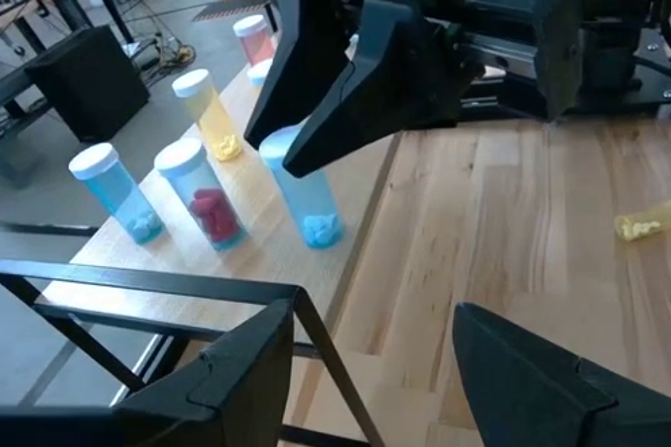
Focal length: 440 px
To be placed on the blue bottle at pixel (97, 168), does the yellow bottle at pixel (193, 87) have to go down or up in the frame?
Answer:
Down.
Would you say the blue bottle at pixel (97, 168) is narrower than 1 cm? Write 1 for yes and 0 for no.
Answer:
0
